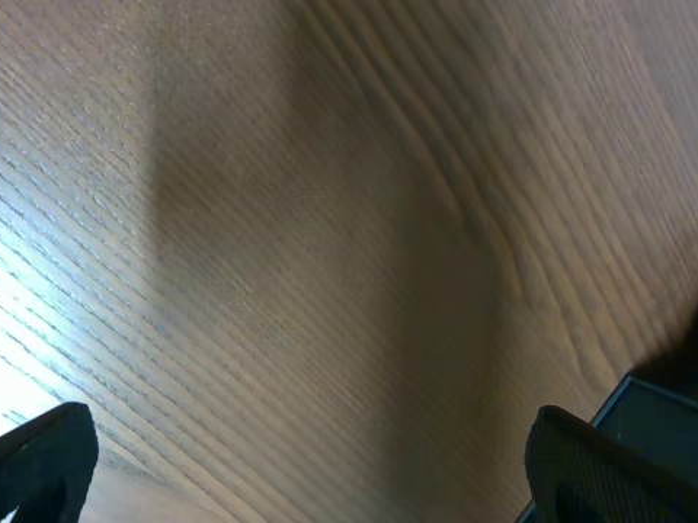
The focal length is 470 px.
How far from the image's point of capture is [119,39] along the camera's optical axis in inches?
6.44

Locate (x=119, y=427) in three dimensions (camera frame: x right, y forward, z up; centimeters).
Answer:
(-9.6, 18.9, -7.0)

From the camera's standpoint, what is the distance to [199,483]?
0.21 m

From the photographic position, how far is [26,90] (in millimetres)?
154

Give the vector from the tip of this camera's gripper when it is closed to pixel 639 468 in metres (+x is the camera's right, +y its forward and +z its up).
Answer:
(0.051, -0.024, 0.004)

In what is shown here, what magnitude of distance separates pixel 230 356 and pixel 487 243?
0.466ft

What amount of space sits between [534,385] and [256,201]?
0.20 metres

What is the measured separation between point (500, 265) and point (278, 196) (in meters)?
0.13

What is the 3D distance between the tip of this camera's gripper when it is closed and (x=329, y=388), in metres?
0.14

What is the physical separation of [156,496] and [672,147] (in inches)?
13.40

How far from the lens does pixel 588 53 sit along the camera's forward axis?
0.840ft

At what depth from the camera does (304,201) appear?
8.07 inches

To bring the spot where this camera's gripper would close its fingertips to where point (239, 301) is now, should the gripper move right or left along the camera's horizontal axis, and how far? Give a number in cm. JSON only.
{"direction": "left", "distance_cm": 3.8}

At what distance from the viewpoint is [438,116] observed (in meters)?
0.23

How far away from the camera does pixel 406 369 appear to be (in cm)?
24.5

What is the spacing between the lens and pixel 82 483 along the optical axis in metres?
0.09

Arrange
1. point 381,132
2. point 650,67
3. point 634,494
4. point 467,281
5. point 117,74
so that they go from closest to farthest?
point 634,494
point 117,74
point 381,132
point 467,281
point 650,67

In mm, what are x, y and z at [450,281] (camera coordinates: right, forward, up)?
(51, 246, -10)

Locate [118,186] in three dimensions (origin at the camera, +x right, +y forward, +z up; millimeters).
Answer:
(-88, 172, 29)

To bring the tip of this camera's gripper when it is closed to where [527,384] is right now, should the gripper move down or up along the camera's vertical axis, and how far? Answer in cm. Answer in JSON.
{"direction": "down", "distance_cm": 3.8}

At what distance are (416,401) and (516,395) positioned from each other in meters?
0.07

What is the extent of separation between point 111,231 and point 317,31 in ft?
0.38

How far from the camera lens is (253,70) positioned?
7.31 inches

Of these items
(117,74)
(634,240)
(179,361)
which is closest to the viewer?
(117,74)

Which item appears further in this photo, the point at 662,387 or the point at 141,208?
the point at 662,387

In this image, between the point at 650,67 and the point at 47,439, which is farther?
the point at 650,67

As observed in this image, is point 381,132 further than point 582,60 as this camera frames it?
No
